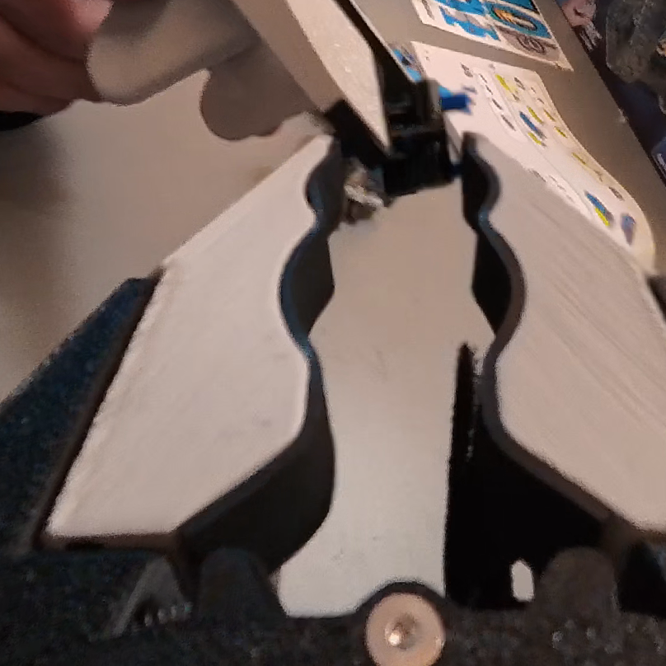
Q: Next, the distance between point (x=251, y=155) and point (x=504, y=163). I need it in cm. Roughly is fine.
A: The distance is about 21 cm.
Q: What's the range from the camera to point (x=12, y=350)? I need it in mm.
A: Its depth is about 221 mm.
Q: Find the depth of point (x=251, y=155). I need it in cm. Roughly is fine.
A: Roughly 30 cm from the viewpoint.
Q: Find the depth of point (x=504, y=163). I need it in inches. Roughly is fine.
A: I'd estimate 4 in.
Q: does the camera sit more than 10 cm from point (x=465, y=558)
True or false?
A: true
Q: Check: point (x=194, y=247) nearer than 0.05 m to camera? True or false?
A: false
